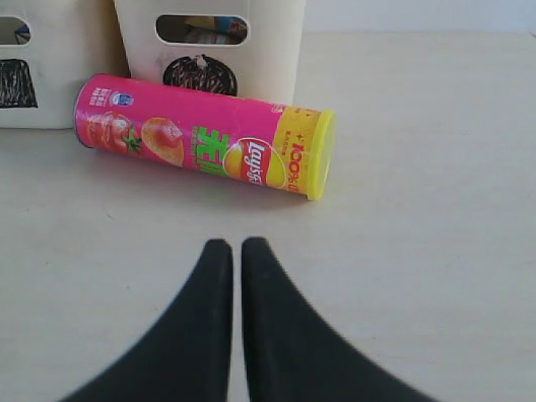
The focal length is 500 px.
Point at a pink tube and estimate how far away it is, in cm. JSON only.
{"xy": [202, 134], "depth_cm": 38.5}
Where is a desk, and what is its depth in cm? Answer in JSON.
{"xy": [445, 222], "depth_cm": 37.8}
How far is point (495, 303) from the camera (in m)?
0.32
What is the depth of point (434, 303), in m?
0.32
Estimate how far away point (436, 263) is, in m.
0.35
